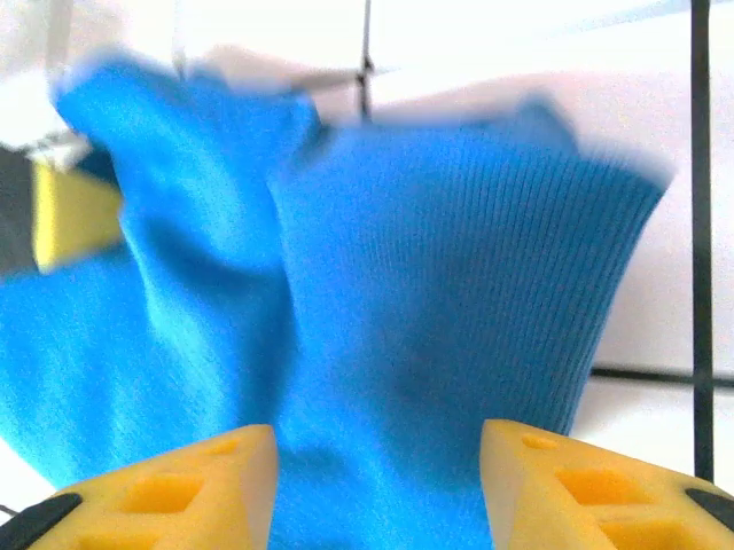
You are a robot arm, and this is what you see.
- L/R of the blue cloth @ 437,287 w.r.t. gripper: right
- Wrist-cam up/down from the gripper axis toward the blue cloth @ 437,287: up
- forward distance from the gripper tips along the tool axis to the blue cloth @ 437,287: 3.7 cm
